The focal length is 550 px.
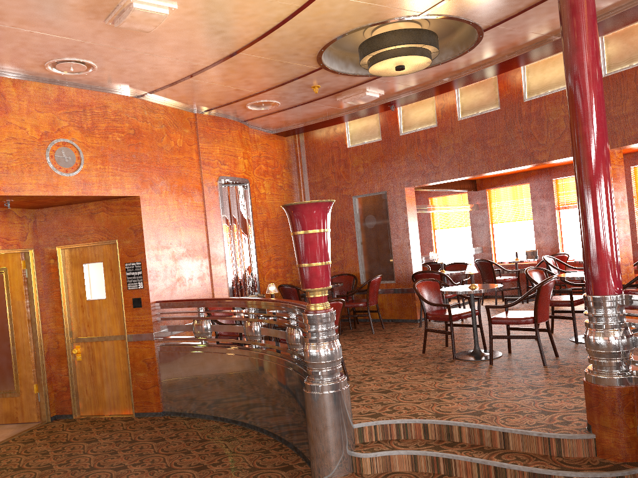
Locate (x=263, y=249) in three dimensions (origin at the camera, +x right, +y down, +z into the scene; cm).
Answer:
(-83, 5, 827)

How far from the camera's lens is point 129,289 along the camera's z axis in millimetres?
6153

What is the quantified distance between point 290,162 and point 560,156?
4.32 metres

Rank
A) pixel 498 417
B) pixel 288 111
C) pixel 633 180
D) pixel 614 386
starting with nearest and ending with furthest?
pixel 614 386, pixel 498 417, pixel 288 111, pixel 633 180

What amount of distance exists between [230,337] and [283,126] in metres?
3.99

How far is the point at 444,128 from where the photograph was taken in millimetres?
7801

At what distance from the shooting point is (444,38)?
5.97 meters

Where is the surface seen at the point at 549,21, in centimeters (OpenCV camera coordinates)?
(217, -212, 520)

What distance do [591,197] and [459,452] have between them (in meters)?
1.83

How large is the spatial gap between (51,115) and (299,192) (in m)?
4.64

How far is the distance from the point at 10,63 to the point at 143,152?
160 centimetres

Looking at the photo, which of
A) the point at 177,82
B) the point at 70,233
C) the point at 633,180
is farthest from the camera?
the point at 633,180

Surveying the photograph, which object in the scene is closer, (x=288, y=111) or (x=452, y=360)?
(x=452, y=360)

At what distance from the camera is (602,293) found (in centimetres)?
333

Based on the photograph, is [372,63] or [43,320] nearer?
[372,63]

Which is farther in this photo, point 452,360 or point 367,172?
point 367,172

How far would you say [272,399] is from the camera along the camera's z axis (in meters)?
5.01

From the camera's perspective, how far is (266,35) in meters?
4.85

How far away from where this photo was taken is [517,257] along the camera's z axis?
31.5ft

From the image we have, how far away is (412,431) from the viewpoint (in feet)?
13.0

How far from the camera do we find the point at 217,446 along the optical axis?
4.98 meters

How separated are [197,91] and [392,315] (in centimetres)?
447

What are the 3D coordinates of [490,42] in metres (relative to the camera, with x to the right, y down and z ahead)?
(1.74, -2.08, 5.64)
